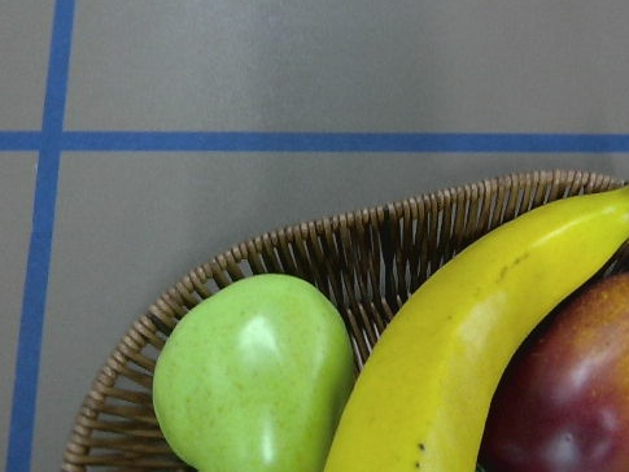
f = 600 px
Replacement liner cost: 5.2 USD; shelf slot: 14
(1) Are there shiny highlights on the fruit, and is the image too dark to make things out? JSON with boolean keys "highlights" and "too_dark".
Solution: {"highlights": true, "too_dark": false}
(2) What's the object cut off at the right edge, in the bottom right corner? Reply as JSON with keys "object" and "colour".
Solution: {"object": "round fruit, possibly a mango", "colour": "dark red with some orange-yellow"}
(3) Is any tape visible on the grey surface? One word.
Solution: Yes
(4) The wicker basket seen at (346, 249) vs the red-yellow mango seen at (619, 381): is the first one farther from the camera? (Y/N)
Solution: Y
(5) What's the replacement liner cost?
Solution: The replacement liner costs 5.2 USD.
